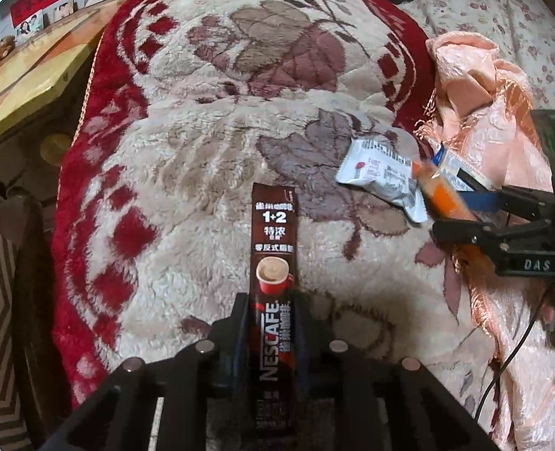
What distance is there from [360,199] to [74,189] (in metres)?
0.22

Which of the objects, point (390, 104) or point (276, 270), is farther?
point (390, 104)

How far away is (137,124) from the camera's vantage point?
0.16 metres

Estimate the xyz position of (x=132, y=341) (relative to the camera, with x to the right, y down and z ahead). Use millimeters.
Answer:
(-78, 62, 101)

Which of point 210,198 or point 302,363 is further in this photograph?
point 210,198

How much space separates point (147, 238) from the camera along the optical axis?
12.4 centimetres

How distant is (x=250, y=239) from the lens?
0.14 m

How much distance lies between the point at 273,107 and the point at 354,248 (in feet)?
0.43

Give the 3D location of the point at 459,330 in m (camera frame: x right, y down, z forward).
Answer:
(0.148, 0.082, 0.138)

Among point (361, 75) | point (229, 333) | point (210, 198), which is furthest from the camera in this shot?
point (361, 75)

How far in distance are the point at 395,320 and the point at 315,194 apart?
0.10m

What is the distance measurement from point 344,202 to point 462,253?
0.421 ft

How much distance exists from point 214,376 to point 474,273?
0.22 m

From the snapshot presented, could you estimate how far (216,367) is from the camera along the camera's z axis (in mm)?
70

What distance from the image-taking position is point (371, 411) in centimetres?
4.7

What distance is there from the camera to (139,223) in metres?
0.13

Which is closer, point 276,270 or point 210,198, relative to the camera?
point 276,270

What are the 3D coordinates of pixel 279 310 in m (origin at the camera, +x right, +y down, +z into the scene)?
(0.001, 0.041, 0.110)

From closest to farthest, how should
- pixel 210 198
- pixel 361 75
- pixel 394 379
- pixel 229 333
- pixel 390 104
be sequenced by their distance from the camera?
1. pixel 394 379
2. pixel 229 333
3. pixel 210 198
4. pixel 361 75
5. pixel 390 104

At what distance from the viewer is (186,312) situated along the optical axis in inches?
4.44

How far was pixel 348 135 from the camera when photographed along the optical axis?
0.660 ft

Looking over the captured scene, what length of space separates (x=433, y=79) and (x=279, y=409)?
43.2 cm

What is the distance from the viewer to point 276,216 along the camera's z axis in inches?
5.36
